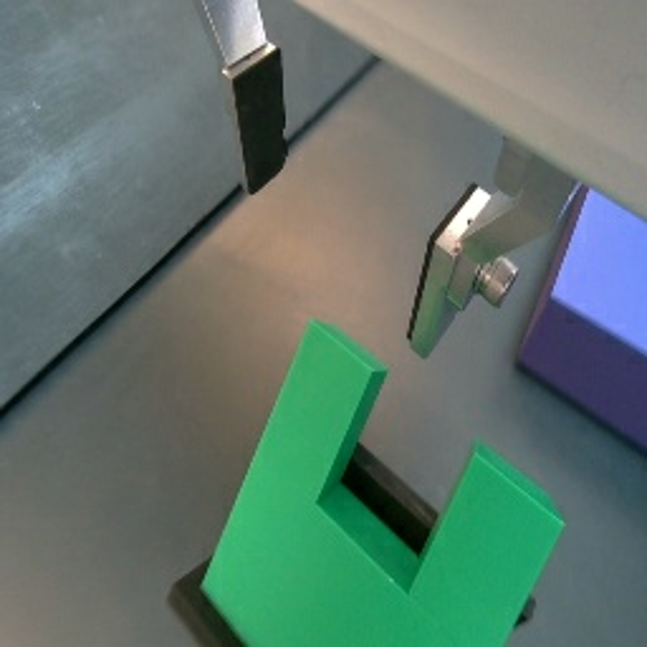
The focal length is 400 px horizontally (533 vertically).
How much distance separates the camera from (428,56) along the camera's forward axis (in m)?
0.071

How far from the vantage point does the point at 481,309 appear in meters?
0.282

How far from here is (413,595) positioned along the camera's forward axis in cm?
13.5

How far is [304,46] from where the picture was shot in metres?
0.382

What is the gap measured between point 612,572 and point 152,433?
25.6 cm

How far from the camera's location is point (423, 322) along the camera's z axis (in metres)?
0.131

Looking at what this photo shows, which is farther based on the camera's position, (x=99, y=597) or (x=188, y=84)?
(x=188, y=84)

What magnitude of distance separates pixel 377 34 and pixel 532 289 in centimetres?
26.2

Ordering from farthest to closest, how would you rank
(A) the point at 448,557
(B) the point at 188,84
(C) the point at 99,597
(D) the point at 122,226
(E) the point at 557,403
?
(B) the point at 188,84 → (D) the point at 122,226 → (E) the point at 557,403 → (C) the point at 99,597 → (A) the point at 448,557

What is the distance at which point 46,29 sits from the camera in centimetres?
25.9

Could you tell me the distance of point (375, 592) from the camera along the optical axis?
0.460 feet

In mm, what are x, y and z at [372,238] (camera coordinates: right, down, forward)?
(45, -50, 314)

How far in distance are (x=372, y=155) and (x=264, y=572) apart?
11.50 inches

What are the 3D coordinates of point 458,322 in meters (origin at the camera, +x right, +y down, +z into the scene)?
(0.100, 0.000, 0.276)

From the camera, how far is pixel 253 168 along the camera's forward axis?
15.3 centimetres

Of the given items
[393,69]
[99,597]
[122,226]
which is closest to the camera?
[99,597]

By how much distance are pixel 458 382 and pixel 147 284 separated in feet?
0.731

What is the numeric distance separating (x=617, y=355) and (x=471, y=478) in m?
0.138

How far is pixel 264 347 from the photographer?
0.263 m

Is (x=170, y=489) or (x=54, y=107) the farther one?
(x=54, y=107)

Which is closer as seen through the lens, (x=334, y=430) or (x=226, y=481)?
(x=334, y=430)

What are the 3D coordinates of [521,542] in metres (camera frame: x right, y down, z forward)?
(0.065, 0.052, 0.125)

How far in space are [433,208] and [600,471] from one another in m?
0.185
